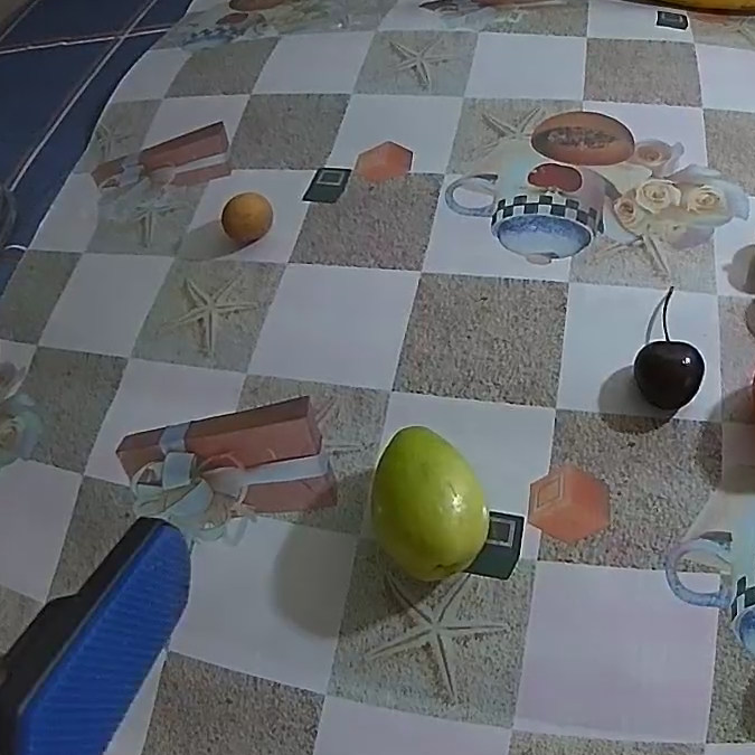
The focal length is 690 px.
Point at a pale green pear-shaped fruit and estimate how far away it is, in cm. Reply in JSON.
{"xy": [428, 506], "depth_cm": 21.9}
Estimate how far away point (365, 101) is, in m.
0.385
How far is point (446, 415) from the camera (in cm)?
27.5
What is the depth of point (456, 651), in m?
0.222
